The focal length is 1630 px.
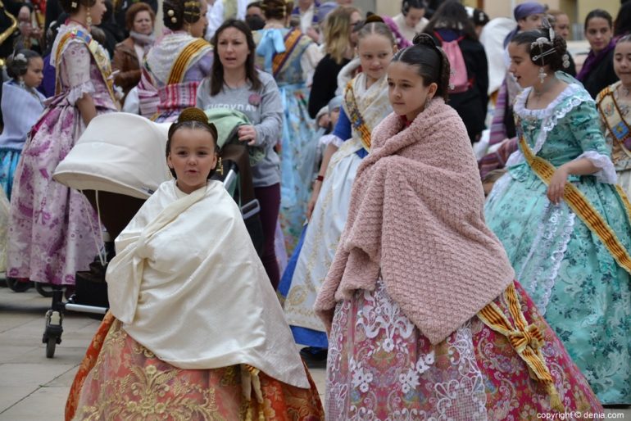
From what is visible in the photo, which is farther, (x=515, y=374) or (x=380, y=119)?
(x=380, y=119)

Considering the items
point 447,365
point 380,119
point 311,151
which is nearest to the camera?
point 447,365

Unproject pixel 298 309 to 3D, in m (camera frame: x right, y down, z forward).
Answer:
(-0.09, 0.53, 8.76)

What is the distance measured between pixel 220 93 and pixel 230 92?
60mm

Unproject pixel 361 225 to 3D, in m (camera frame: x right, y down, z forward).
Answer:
(0.17, 0.06, 6.12)

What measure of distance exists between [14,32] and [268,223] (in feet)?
15.6

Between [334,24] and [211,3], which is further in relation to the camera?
[211,3]

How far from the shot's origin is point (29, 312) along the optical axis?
1122 centimetres

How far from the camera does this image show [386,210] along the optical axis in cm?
608

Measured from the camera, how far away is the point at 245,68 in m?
9.80

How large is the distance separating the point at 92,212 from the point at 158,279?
186 inches

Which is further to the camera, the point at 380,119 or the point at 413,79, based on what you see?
the point at 380,119

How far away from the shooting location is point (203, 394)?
19.5 feet

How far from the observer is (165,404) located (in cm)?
594

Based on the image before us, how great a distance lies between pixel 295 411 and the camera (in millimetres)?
6299

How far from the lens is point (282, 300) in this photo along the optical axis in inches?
386

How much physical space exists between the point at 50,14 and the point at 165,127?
840cm

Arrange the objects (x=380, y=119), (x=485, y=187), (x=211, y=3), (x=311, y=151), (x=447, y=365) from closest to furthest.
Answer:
(x=447, y=365)
(x=380, y=119)
(x=485, y=187)
(x=311, y=151)
(x=211, y=3)

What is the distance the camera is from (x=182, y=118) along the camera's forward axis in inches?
262

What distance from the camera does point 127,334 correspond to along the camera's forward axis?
20.5 ft

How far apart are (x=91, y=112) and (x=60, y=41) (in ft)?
1.70

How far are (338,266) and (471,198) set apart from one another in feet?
1.94

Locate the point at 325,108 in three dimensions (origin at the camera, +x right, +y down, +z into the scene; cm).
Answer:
(7, -73, 1159)
